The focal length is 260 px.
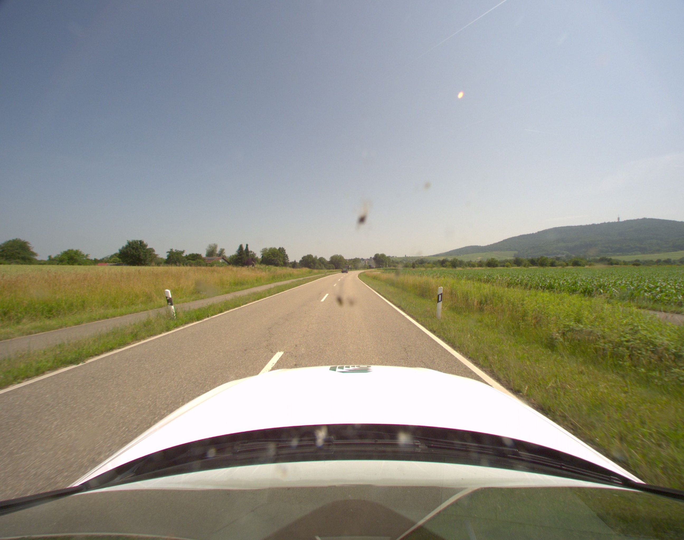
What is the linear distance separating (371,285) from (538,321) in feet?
54.1

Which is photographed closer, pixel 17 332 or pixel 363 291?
pixel 17 332

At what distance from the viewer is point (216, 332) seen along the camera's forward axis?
20.9 feet

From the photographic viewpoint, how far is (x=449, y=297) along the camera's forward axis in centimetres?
1092

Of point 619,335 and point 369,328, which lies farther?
point 369,328

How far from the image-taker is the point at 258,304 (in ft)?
37.5

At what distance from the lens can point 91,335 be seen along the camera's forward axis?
6.20 metres

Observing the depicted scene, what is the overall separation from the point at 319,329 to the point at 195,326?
138 inches

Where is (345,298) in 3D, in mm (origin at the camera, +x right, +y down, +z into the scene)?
(-88, 1597, 13866)

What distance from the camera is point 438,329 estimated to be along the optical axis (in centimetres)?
620

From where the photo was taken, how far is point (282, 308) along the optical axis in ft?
33.3

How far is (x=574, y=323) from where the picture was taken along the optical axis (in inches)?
209

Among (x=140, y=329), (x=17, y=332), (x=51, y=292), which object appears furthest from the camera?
(x=51, y=292)

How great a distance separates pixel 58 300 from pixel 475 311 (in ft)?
49.2

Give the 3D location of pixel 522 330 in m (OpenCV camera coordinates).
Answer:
(4.13, 1.43, 6.01)

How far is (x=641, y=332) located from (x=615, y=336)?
621mm

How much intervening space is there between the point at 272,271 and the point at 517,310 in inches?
1326

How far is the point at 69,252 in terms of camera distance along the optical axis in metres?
71.7

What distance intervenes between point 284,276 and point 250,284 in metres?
15.8

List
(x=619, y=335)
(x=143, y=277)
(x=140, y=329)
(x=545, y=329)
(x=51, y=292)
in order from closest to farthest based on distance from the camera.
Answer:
1. (x=619, y=335)
2. (x=545, y=329)
3. (x=140, y=329)
4. (x=51, y=292)
5. (x=143, y=277)

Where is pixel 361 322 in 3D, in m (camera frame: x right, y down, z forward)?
(0.43, 1.54, 7.37)

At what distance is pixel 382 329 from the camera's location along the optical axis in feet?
21.0
